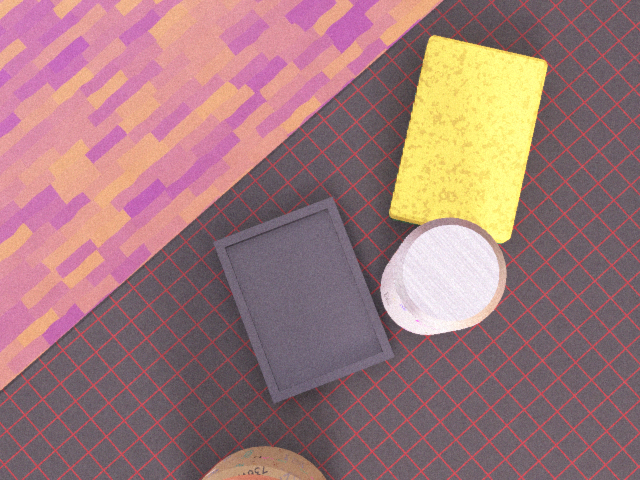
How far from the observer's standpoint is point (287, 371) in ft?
2.215

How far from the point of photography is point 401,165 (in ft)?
2.186

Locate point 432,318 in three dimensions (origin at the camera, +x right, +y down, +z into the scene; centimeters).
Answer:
(5.2, 3.7, 54.8)

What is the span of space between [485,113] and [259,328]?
0.178 meters

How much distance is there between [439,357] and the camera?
0.679 m

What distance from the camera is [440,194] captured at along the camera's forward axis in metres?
0.663

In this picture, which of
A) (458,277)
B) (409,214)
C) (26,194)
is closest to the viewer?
(458,277)

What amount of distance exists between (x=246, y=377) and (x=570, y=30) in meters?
0.279

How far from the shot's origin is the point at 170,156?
1.523 m

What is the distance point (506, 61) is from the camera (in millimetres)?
671

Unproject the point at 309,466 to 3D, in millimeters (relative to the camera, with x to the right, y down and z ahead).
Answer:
(-6, 123, 639)

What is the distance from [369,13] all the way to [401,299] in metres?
1.042

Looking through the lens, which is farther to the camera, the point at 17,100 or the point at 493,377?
the point at 17,100

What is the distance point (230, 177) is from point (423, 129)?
871 mm

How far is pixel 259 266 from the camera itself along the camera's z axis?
0.681 meters

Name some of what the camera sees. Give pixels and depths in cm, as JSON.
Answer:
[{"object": "tray", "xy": [303, 299], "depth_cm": 67.9}, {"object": "sponge", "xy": [468, 136], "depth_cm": 66.6}]

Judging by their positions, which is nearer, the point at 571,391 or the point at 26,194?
the point at 571,391

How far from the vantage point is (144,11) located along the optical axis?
154.2 centimetres
